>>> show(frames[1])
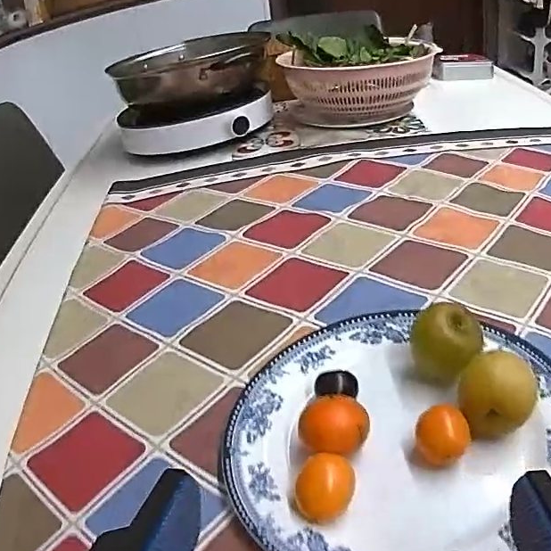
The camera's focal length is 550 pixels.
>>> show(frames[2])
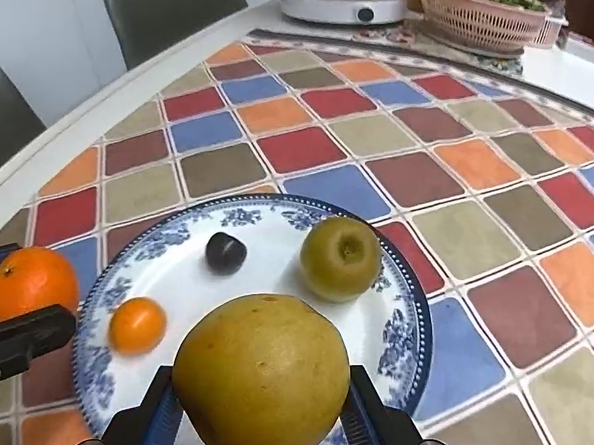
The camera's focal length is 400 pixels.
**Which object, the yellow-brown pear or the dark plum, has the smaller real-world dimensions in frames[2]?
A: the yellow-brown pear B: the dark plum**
B

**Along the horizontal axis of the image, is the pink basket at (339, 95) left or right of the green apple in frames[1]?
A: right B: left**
B

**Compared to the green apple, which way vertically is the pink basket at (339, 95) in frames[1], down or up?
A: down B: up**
B

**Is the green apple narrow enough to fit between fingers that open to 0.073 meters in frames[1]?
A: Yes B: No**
A

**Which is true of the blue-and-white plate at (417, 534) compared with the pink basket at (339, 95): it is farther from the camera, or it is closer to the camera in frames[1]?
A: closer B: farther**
A

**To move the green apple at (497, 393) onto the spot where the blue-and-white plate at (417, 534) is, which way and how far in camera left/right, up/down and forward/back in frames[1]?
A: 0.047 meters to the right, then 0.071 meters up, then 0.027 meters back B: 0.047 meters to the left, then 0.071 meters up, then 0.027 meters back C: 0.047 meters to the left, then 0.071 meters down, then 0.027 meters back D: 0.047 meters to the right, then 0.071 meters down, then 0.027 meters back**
C

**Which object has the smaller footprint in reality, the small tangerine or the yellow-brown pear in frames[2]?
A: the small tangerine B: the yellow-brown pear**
A

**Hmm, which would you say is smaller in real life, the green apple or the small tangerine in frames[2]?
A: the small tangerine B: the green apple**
A

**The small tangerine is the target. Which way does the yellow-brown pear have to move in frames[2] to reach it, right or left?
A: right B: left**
B

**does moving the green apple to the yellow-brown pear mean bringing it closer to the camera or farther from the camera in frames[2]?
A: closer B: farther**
A

